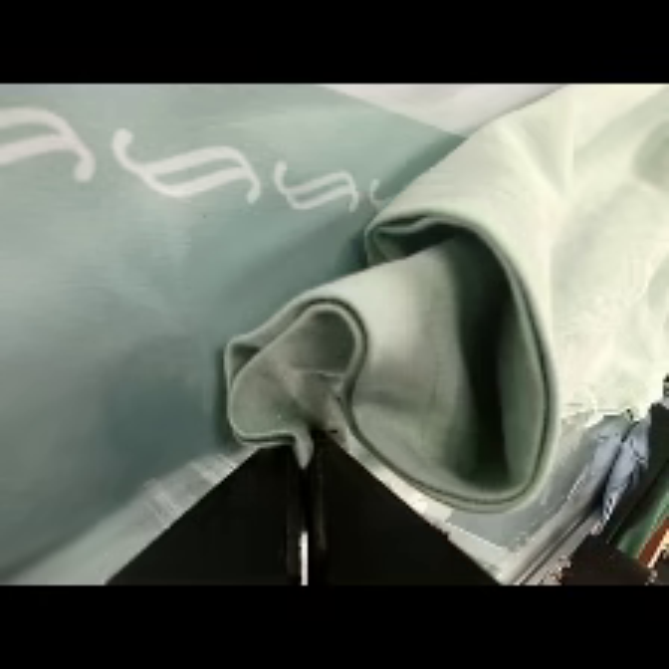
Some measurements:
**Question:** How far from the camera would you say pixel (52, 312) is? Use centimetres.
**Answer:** 10.9

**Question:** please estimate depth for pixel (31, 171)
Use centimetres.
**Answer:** 9.7

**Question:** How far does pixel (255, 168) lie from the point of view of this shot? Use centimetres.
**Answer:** 12.9

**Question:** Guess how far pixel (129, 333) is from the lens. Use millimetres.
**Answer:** 122

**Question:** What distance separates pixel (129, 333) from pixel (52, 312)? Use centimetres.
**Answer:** 1.6

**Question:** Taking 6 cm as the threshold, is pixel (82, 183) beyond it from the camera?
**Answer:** Yes

